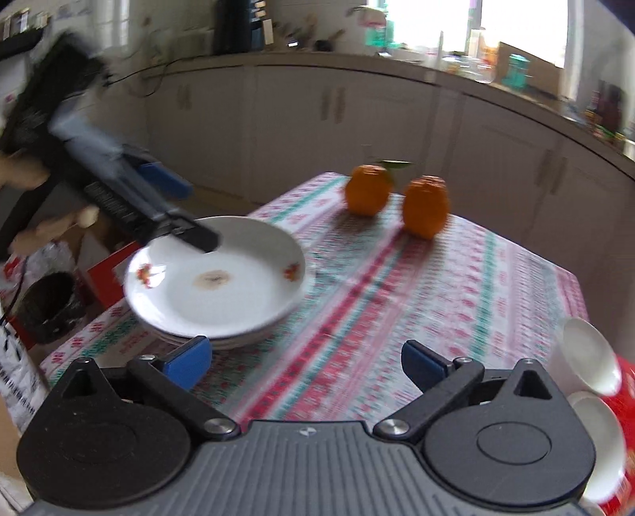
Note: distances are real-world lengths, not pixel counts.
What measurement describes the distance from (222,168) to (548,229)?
1.506 metres

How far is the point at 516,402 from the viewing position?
5.5cm

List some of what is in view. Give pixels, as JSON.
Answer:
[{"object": "black bin", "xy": [48, 306]}]

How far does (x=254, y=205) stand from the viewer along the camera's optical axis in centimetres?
144.4

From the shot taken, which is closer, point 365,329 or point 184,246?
point 365,329

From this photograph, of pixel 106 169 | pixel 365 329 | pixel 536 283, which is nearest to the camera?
pixel 106 169

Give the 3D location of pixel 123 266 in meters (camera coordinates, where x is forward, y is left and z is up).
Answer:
(0.704, 0.509, 0.016)

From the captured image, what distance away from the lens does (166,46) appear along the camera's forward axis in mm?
1178

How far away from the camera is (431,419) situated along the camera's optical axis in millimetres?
58

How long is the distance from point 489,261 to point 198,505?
1.558ft

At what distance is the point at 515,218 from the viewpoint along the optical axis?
867 mm

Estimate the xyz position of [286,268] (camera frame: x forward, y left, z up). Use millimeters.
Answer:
(303, 22, 4)

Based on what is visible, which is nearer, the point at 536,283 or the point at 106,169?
the point at 106,169

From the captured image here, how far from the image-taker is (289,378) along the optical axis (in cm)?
23.6

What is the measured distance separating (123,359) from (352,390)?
0.684ft

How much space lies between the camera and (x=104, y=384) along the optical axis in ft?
0.215

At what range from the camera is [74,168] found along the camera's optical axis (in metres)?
0.116

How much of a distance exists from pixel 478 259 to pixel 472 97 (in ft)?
2.300
